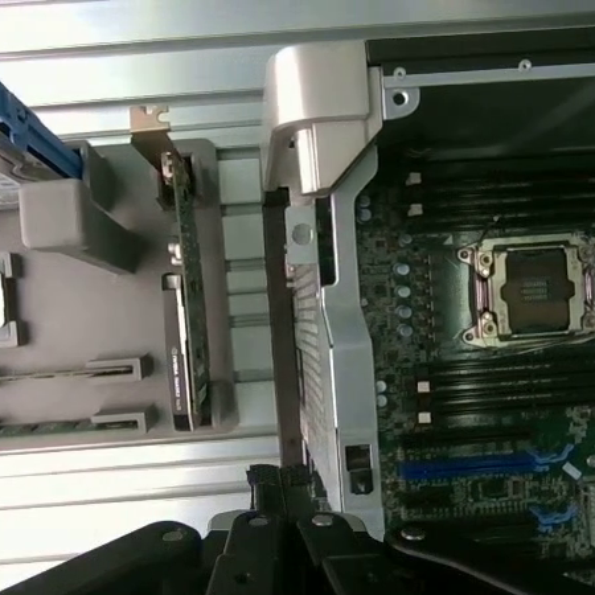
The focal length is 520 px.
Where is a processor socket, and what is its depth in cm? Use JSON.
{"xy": [536, 290], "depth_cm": 35.3}
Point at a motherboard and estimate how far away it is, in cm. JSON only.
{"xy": [496, 464], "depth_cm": 35.5}
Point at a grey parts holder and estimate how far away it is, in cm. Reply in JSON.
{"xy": [60, 220], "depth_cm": 22.5}
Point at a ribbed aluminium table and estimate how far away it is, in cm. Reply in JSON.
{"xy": [35, 517], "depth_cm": 37.5}
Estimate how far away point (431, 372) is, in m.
0.352
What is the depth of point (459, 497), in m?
0.358
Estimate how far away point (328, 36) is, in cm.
36.8
